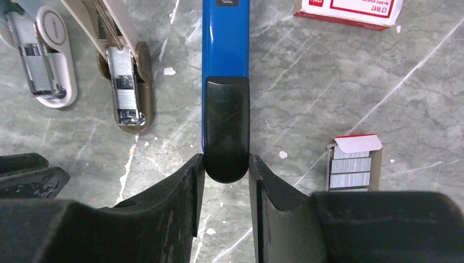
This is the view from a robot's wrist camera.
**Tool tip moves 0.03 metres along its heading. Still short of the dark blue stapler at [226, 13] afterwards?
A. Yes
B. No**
A

